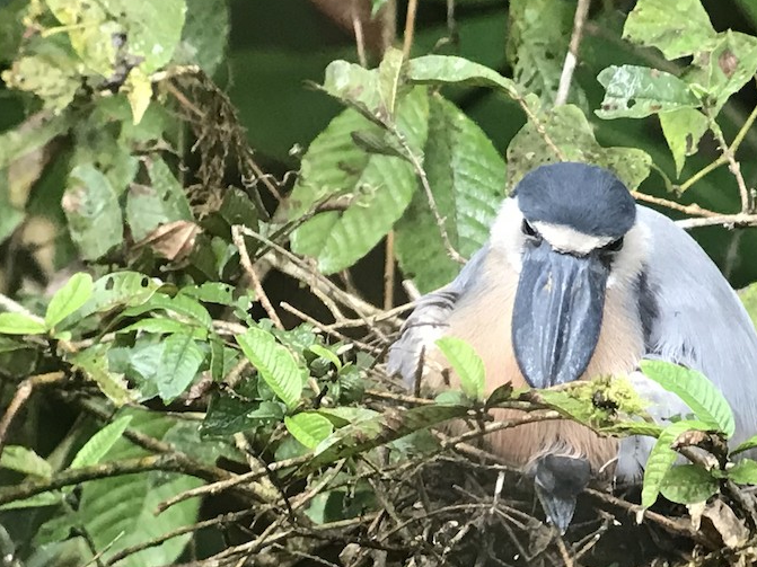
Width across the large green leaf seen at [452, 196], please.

Roughly 1.9 inches.

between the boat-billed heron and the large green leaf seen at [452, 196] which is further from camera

The large green leaf.

